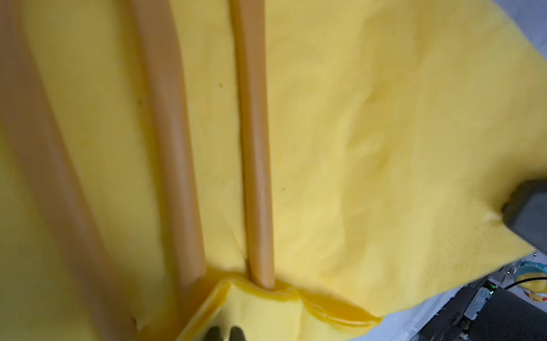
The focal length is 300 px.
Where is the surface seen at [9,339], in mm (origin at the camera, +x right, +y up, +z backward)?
(-55, -33, -56)

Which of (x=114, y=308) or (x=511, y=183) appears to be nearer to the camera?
(x=114, y=308)

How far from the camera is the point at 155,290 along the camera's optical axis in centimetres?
7.7

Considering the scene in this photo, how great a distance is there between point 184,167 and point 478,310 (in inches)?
15.32

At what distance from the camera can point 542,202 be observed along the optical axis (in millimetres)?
102

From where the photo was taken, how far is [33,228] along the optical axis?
0.052 m

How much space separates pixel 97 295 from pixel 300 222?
0.063 m

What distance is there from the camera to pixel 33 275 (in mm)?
55

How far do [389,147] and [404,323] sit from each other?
0.674 ft

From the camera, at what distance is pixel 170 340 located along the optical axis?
0.276 feet

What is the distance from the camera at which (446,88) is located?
98mm

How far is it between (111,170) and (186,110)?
0.020 meters

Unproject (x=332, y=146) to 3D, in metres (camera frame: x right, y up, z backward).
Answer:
(0.017, 0.007, -0.097)

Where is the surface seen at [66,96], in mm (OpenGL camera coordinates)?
(-37, 13, -50)

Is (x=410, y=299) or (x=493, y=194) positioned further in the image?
(x=410, y=299)

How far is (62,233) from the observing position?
0.181ft

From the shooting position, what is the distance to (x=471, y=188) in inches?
4.30

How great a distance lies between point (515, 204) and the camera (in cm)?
10.4

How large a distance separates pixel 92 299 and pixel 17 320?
0.048ft

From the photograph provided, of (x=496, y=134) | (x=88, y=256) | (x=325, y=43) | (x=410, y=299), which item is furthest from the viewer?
(x=410, y=299)

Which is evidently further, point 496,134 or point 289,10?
point 496,134

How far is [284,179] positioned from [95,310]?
59mm

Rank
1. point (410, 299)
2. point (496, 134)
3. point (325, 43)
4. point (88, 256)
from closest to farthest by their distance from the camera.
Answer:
point (88, 256) < point (325, 43) < point (496, 134) < point (410, 299)
